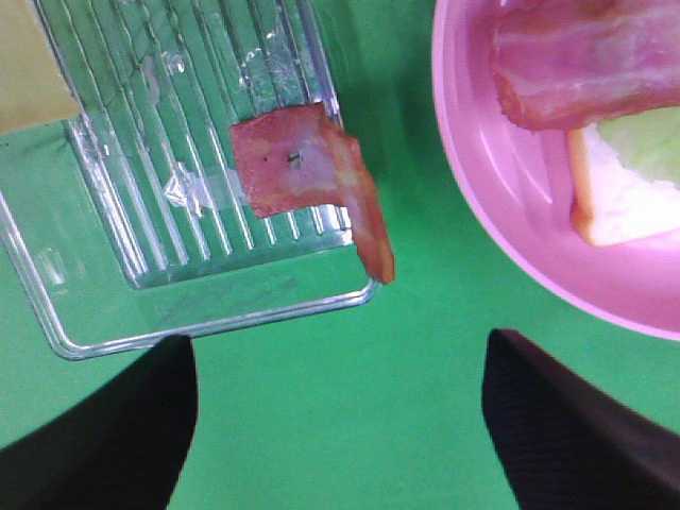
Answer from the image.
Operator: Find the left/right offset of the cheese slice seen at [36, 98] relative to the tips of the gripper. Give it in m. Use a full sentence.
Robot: To be in line with the cheese slice seen at [36, 98], the fingertips should slide 0.118 m to the left.
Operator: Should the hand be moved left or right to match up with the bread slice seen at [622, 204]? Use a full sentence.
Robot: In the photo, the bread slice seen at [622, 204] is found to the right of the gripper.
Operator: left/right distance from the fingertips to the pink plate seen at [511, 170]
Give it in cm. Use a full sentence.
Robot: With respect to the gripper tips, the lateral displacement of the pink plate seen at [511, 170] is 6.9 cm to the right.
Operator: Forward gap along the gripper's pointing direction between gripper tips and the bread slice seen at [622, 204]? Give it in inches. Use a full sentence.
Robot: Counting only the direction the gripper points, the bread slice seen at [622, 204] is ahead of the jaw tips by 3.0 in.
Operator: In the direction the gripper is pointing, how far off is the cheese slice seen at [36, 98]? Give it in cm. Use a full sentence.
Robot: The approach-axis offset between the TCP and the cheese slice seen at [36, 98] is 11.6 cm.
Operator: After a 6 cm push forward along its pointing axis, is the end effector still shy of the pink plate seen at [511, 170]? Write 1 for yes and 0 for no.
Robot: 1
